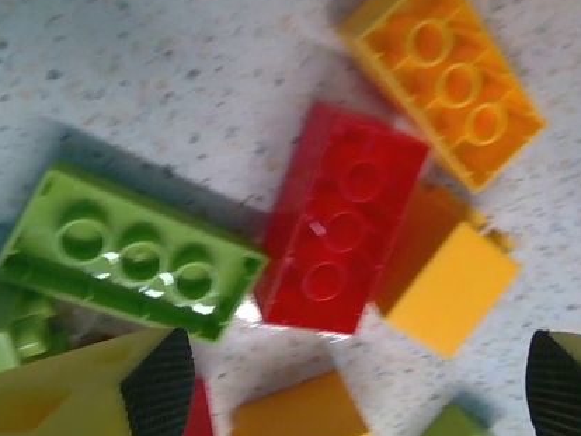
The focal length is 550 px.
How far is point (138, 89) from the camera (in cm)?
14.7
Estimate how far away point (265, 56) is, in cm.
15.6
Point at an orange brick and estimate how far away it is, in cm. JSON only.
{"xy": [303, 432], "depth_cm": 17.4}
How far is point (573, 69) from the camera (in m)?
0.197
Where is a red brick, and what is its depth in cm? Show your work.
Location: (341, 218)
Edges: (297, 327), (373, 119)
Span in the image = √((373 - 297)² + (327 - 119)²) = 221 px
Actual span ≈ 6.5 cm
Distance = focal length × actual span / span in the image = 550 × 6.5 / 221 = 16.2 cm
